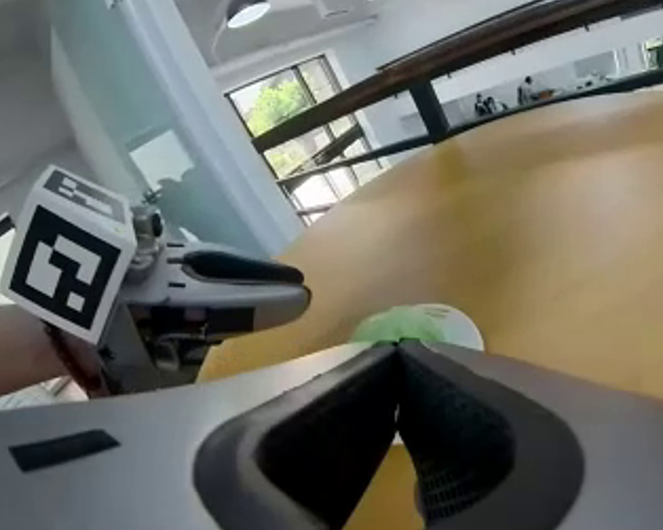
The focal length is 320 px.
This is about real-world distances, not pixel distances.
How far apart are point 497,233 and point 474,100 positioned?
5.795 metres

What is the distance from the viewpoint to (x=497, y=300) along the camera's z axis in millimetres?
311

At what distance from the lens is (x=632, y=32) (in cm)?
271.1

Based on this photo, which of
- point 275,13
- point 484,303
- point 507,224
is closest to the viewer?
point 484,303

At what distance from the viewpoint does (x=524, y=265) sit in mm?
318

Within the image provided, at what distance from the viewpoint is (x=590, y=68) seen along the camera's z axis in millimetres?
3528

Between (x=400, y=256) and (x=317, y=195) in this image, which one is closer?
(x=400, y=256)

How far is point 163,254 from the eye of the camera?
8.93 inches

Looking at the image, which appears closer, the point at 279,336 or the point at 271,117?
the point at 279,336

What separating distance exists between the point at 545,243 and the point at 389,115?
18.257 ft

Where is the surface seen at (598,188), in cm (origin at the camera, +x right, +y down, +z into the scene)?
(34.3, -8.2, 31.3)

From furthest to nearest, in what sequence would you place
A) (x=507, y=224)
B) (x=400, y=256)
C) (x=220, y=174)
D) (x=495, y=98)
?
(x=495, y=98) → (x=220, y=174) → (x=400, y=256) → (x=507, y=224)

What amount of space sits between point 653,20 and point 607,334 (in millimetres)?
6381

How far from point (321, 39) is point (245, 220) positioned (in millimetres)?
5188

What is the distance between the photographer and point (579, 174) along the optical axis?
0.354m

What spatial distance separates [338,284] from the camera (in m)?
0.517

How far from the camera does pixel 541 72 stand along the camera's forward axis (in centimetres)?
402.5

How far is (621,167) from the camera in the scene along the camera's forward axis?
307 mm

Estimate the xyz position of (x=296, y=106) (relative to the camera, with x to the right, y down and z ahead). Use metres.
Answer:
(-0.707, -2.738, 5.206)

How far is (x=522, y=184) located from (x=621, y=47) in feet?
19.699

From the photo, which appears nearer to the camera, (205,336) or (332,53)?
(205,336)

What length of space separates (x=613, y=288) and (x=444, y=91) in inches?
238.38

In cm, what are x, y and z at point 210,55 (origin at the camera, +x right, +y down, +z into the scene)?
(-172.5, -259.6, 357.0)
